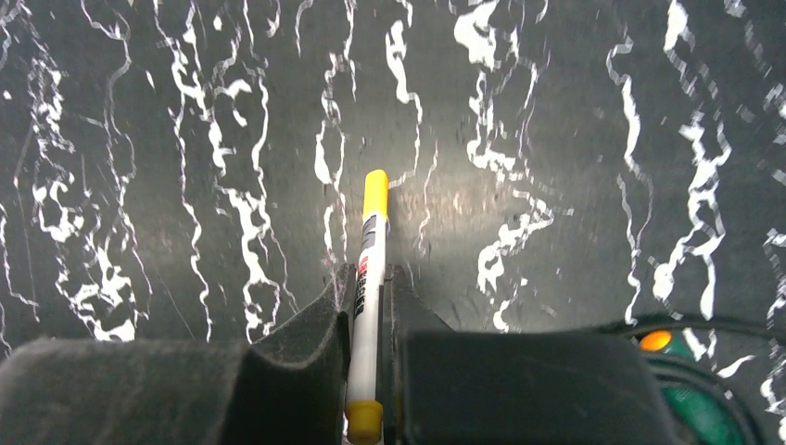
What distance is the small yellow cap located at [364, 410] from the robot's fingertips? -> 58 mm
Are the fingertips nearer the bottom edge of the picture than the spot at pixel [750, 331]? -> no
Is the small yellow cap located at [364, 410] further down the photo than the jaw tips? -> yes
